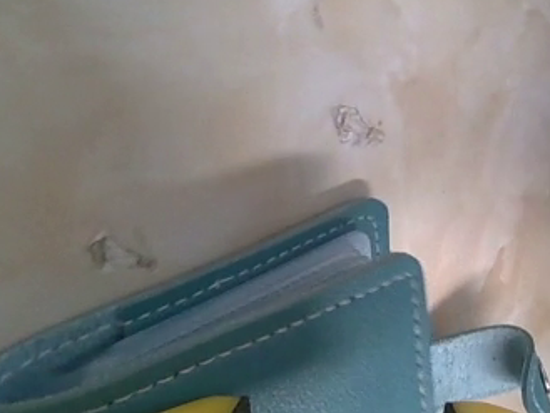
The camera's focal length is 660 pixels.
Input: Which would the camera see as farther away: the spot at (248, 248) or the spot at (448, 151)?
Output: The spot at (448, 151)
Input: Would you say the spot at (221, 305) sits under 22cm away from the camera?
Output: Yes
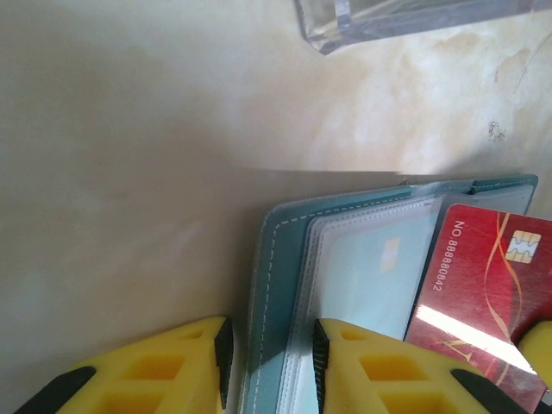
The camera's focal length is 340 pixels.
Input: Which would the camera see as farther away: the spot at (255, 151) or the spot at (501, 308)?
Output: The spot at (501, 308)
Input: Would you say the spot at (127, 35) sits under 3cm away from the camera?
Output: No
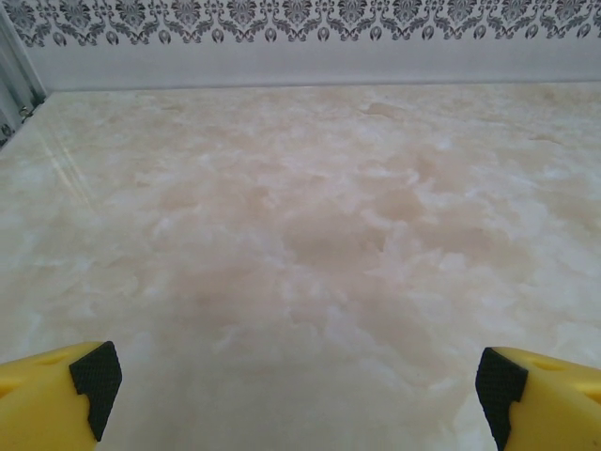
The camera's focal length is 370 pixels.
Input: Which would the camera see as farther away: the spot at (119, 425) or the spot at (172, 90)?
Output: The spot at (172, 90)
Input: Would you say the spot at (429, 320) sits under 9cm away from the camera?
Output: No
